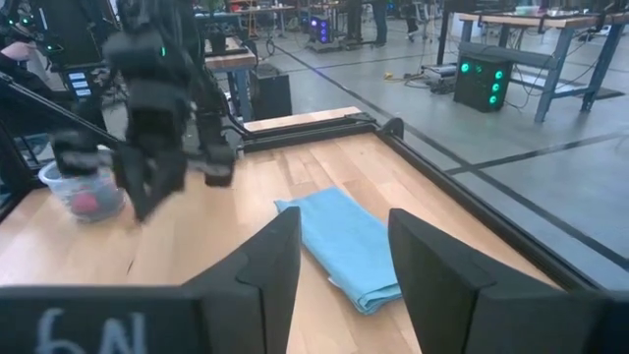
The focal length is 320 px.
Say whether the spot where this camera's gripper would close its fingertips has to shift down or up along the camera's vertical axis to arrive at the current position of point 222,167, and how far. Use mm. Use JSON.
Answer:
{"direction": "up", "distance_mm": 28}

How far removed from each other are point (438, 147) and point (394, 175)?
6.899ft

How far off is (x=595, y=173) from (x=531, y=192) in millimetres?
516

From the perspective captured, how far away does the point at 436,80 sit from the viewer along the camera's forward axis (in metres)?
3.655

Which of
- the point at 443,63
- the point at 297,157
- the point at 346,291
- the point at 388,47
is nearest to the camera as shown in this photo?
the point at 346,291

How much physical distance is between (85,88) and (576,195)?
282.9 cm

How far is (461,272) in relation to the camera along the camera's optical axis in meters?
0.065

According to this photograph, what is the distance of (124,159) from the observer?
1.070 feet

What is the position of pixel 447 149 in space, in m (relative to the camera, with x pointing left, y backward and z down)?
(-1.020, -2.435, -0.196)

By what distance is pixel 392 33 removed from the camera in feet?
17.864

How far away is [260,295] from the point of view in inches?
2.42

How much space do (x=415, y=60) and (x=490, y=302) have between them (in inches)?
203.02

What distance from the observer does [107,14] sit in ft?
5.816

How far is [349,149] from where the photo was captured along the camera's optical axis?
2.229ft

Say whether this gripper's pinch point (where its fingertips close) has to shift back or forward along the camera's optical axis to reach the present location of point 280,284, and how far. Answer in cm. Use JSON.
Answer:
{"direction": "back", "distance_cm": 3.3}

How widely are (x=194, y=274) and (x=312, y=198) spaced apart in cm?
20.7

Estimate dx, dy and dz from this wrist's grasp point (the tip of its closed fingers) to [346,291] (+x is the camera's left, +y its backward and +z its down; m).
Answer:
(-0.025, -0.234, 0.106)

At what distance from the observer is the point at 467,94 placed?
317.2 cm

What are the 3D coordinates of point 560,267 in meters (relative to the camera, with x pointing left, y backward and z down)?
(-0.274, -0.352, 0.103)

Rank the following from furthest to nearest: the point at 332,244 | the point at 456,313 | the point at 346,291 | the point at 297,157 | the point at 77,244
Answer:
the point at 297,157, the point at 77,244, the point at 332,244, the point at 346,291, the point at 456,313

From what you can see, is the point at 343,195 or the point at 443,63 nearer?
the point at 343,195

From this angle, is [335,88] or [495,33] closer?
[495,33]

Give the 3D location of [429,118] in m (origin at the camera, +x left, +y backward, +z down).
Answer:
(-1.096, -3.015, -0.539)

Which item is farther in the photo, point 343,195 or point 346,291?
point 343,195

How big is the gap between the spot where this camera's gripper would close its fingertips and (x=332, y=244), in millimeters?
308

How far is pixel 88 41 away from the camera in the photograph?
1.811 m

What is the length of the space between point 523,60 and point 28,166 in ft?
11.037
